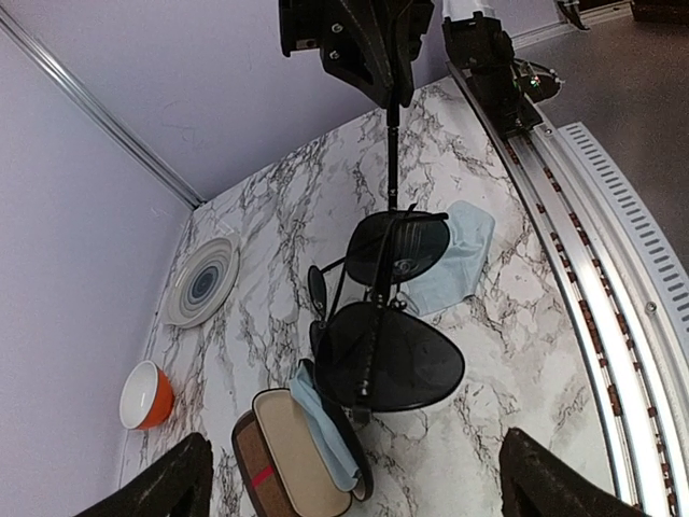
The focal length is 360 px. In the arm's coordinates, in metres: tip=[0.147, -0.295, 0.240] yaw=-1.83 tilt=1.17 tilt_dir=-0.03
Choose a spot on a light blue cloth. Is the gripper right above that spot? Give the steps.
Light blue cloth: at (305, 392)
Where the gripper would land: (491, 482)
Error right in the picture ≈ -0.151 m
Error up in the picture ≈ 0.099 m
Picture right, in the arm's axes = (cos(yaw), sin(yaw)) = (cos(-1.83), sin(-1.83)) = (-0.256, -0.967)
Picture up, in the arm's axes = (-sin(yaw), cos(yaw)) = (0.967, -0.256)
Move = error right × picture right + error up × picture up = -0.151 × (-0.256, -0.967) + 0.099 × (0.967, -0.256) = (0.134, 0.121) m
Target = tip + move = (0.147, -0.295) + (0.134, 0.121) = (0.281, -0.174) m
Distance to move = √(0.134² + 0.121²) = 0.181 m
Lined up (within 0.02 m)? 0.181 ≥ 0.02, so no
